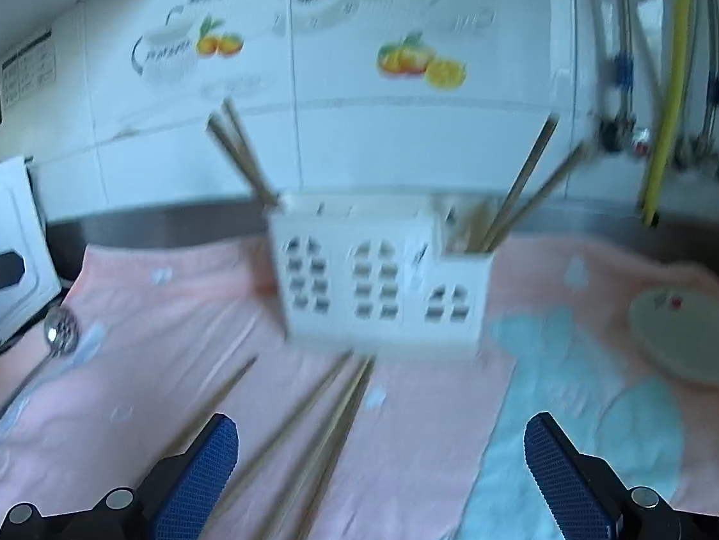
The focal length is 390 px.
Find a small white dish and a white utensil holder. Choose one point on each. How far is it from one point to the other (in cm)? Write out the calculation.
Small white dish: at (697, 336), depth ≈ 35.1 cm
White utensil holder: at (370, 273), depth ≈ 32.7 cm
Offset in the image plane ≈ 38.8 cm
Depth offset = 35.1 − 32.7 = 2.4 cm
Distance = √(offset in the image plane² + depth offset²) = √(38.8² + 2.4²) = 38.9 cm
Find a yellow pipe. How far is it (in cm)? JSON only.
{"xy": [668, 102], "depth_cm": 32.8}
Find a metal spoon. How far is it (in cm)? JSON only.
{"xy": [61, 330], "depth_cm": 37.5}
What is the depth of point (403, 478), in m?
0.259
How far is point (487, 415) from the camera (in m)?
0.306
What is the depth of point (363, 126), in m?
0.423
